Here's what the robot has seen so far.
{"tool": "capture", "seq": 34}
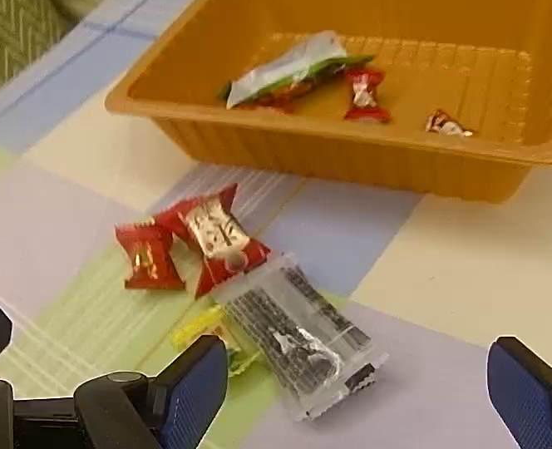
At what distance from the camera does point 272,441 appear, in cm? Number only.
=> 26.8
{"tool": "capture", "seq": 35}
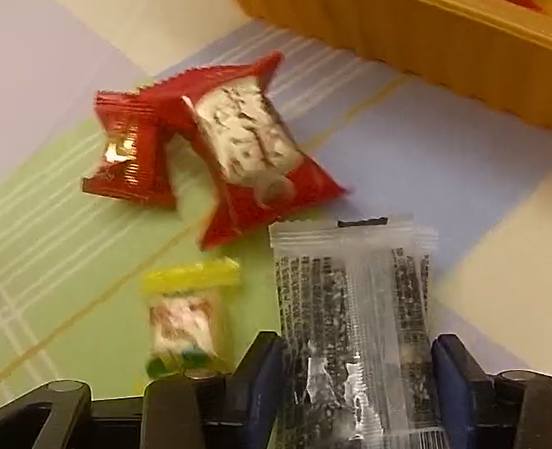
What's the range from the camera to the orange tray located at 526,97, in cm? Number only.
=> 20.0
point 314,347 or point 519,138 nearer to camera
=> point 314,347
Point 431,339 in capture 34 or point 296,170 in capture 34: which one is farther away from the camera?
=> point 296,170 in capture 34
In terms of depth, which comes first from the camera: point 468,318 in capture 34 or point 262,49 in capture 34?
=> point 468,318 in capture 34
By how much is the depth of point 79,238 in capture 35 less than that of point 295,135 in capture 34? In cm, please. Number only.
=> 13.0
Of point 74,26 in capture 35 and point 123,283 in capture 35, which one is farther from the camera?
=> point 74,26 in capture 35
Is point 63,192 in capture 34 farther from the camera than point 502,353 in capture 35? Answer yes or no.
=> Yes
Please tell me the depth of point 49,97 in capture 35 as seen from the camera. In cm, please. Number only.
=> 25.8
